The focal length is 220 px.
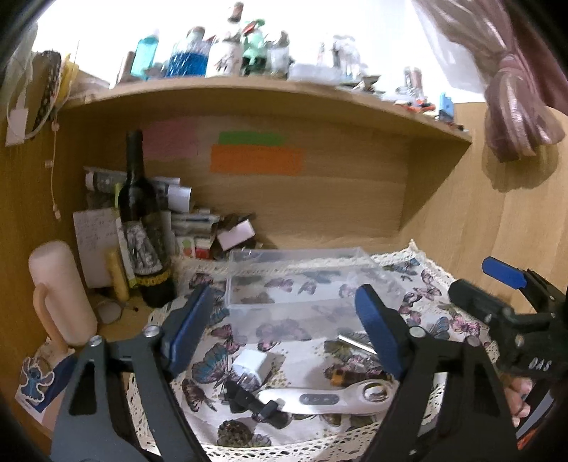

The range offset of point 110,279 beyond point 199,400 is 13 cm.
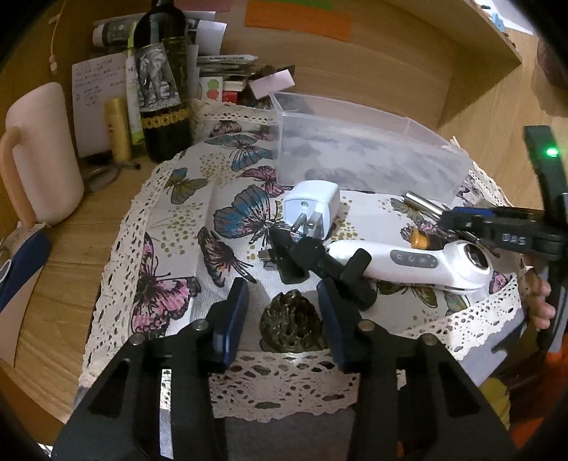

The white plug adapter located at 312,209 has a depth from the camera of 15 cm.
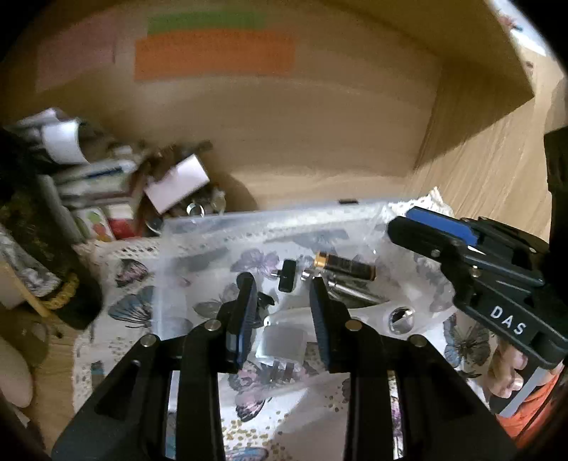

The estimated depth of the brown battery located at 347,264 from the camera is 25 cm.
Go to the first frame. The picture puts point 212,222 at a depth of 38 cm.
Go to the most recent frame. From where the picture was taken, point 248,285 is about 11 cm away.
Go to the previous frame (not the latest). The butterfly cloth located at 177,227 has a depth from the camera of 15 cm.
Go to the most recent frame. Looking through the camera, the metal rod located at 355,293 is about 22 cm away.
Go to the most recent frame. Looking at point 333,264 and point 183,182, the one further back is point 333,264.
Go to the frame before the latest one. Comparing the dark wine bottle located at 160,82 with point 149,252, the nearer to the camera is point 149,252.
